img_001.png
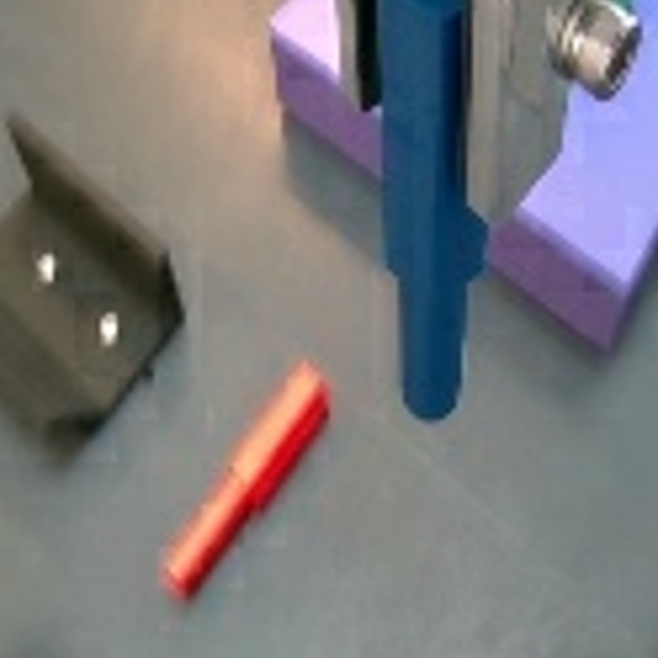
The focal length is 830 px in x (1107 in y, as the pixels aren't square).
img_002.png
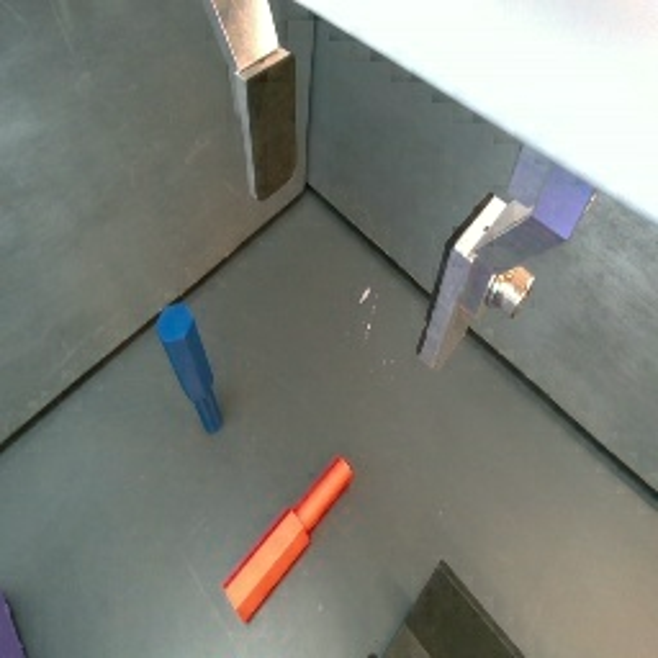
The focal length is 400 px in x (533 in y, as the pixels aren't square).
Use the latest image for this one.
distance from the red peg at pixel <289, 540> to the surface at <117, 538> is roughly 12.4cm
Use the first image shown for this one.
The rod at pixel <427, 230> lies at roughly 15.3cm from the camera.
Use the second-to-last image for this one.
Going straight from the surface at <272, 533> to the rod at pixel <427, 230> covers 27.5cm.
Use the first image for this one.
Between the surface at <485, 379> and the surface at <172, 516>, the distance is 16.7cm.
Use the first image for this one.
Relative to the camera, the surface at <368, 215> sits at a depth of 48.3cm.
